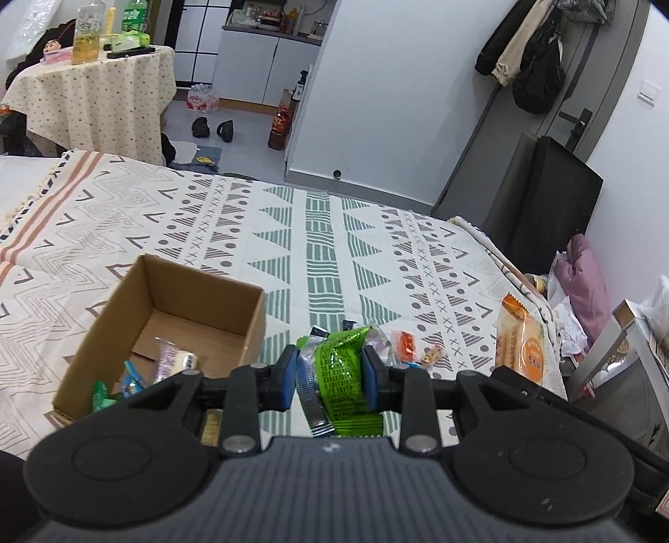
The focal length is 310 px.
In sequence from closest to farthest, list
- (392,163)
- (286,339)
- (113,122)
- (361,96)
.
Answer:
(286,339) < (113,122) < (361,96) < (392,163)

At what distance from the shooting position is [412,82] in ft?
4.286

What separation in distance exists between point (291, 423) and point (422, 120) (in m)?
1.616

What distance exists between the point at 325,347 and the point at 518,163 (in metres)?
0.865

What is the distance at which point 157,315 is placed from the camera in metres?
0.355

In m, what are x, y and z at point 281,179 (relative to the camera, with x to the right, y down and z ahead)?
(-0.276, -0.552, 1.667)

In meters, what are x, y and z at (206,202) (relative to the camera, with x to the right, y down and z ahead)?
(-0.252, -0.154, 0.586)

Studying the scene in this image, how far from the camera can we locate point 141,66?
0.600 m

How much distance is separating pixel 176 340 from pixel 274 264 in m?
0.219

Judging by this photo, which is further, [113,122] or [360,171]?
[360,171]

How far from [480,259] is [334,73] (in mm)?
1165

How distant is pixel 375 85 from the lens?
4.344ft

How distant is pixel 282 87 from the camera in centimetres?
228.6

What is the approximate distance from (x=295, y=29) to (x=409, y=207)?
2109mm

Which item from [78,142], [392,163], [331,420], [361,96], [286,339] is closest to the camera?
[331,420]

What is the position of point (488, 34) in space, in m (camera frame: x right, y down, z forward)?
(0.804, -1.244, 1.055)

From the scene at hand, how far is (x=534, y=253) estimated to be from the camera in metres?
0.767

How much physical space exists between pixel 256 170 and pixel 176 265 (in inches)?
59.20

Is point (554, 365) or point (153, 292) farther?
point (554, 365)

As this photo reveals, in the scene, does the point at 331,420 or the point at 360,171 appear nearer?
the point at 331,420

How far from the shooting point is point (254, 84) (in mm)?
2252

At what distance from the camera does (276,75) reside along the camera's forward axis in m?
2.210

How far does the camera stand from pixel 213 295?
328mm
